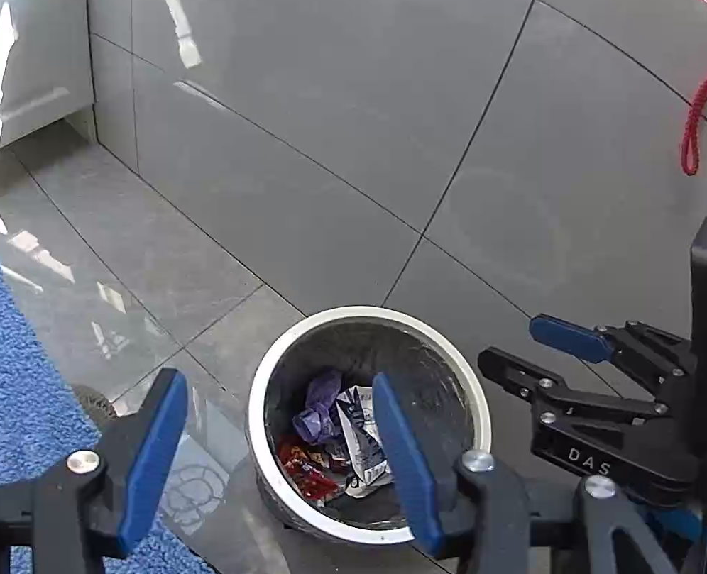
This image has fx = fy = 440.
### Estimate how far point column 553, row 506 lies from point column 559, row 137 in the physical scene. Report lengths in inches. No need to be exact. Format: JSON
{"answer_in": 14}

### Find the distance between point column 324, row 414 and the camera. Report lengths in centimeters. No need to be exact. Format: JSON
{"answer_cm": 52}

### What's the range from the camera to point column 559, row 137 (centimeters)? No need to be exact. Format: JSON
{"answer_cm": 35}

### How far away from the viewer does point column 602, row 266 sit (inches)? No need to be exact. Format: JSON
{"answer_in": 16}

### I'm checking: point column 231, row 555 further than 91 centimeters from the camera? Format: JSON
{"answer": false}

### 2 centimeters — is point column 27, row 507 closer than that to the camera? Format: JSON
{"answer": false}

